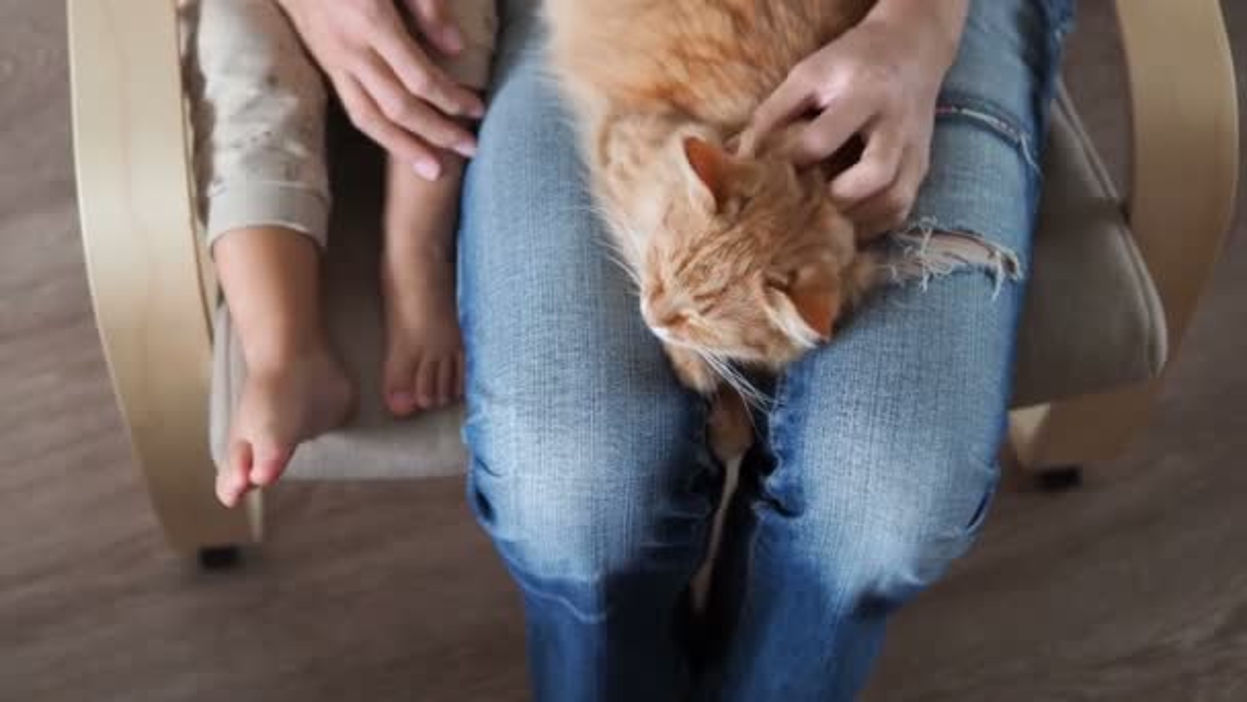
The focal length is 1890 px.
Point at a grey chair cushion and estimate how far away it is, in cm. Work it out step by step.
Pixel: (1057, 319)
Opposite edges: (220, 368), (1147, 278)
Size in the image = sqrt((1147 - 220)^2 + (368 - 278)^2) = 931 px
Real size: about 55.0 cm
Depth = focal length * real size / size in the image = 1890 * 55.0 / 931 = 111.7 cm
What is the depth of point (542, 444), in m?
0.994
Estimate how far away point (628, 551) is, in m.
1.016
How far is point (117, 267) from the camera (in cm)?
106.6
